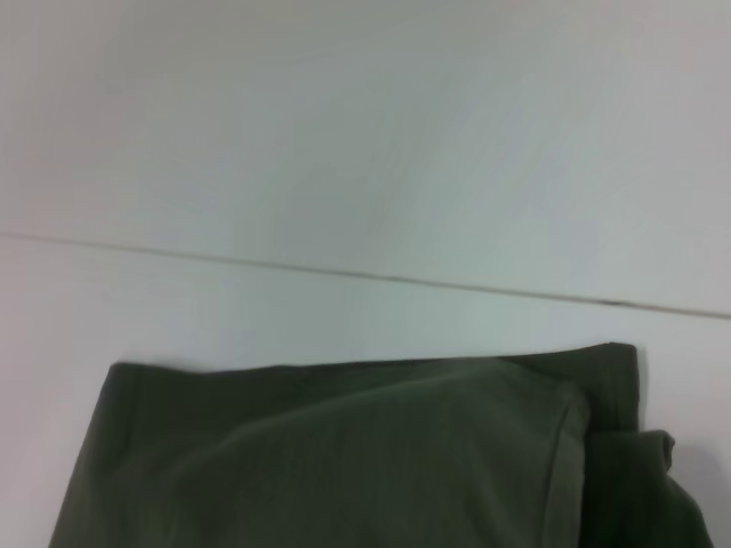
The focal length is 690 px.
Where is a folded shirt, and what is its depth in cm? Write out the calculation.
Position in the image: (366, 457)
Edge pixels: (82, 445), (673, 445)
Size in the image = 673 − 82 = 591 px
Real size ≈ 28.6 cm
Depth = focal length × real size / size in the image = 690 × 28.6 / 591 = 33.4 cm
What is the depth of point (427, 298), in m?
0.366
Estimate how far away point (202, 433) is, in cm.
35.1
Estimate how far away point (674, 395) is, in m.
0.301
